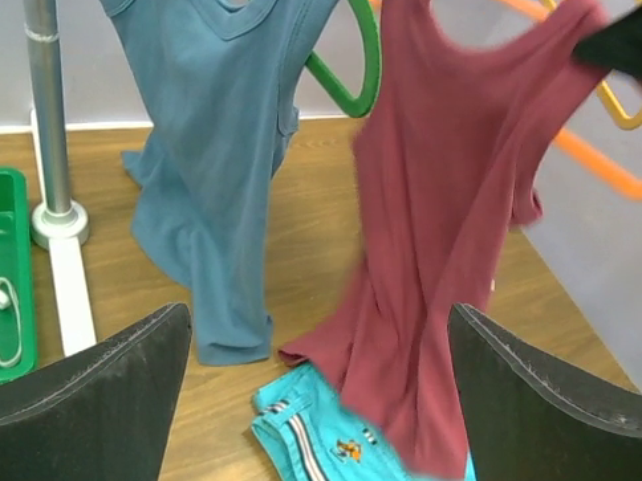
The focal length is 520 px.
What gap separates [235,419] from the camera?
21.21 inches

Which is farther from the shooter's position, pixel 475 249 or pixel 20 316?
pixel 20 316

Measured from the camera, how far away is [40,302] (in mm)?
554

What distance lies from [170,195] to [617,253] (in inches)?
25.92

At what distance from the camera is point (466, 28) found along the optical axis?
0.880 metres

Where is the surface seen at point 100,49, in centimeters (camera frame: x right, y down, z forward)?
(-27.3, -23.6, 65.3)

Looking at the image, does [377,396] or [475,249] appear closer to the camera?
[475,249]

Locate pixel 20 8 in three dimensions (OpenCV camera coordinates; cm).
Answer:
(-32.8, -25.3, 57.9)

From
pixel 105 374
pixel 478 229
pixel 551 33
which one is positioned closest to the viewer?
pixel 105 374

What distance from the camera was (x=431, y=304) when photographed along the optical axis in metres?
0.498

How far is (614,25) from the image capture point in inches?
12.79

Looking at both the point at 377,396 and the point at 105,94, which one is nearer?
the point at 377,396

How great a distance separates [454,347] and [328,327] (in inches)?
18.66

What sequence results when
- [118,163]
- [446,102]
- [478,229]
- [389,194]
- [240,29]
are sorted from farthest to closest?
1. [118,163]
2. [389,194]
3. [446,102]
4. [478,229]
5. [240,29]

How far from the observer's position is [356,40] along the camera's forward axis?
31.72 inches

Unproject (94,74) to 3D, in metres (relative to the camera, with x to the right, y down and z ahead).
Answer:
(-0.289, -0.212, 0.676)

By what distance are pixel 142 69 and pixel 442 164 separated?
31.5cm

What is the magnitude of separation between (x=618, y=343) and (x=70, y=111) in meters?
0.876

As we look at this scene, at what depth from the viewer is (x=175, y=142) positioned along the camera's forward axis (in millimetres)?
546

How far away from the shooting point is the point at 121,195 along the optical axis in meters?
0.671

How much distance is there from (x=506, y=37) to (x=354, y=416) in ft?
2.287

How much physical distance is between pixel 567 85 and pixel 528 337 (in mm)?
469

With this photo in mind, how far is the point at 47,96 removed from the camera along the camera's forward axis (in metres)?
0.460
